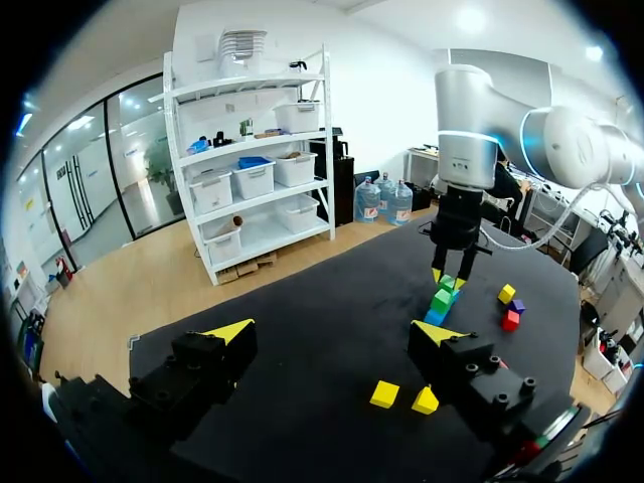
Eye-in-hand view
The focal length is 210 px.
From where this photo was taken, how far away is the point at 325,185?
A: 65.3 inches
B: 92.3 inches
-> A: 65.3 inches
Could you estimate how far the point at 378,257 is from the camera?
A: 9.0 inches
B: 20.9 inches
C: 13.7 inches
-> B: 20.9 inches
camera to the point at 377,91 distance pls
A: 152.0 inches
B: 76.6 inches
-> B: 76.6 inches
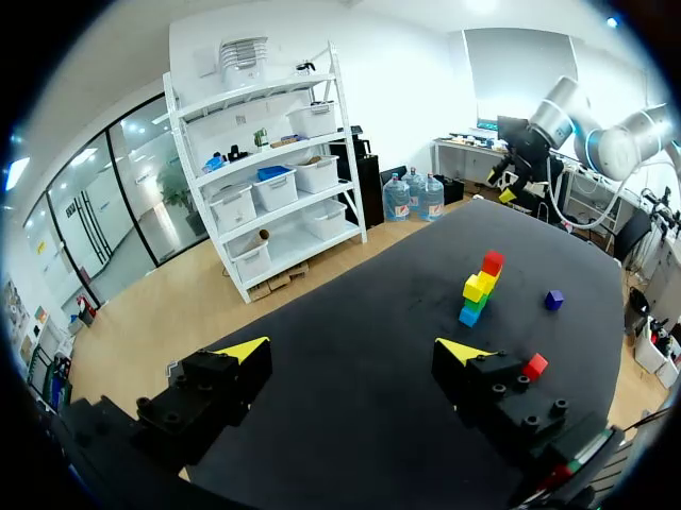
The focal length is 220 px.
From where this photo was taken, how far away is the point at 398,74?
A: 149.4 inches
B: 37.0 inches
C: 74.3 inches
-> C: 74.3 inches
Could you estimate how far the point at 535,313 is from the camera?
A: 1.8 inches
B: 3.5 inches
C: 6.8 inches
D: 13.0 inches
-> D: 13.0 inches
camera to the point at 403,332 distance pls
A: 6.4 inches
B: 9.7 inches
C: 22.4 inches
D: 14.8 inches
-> D: 14.8 inches
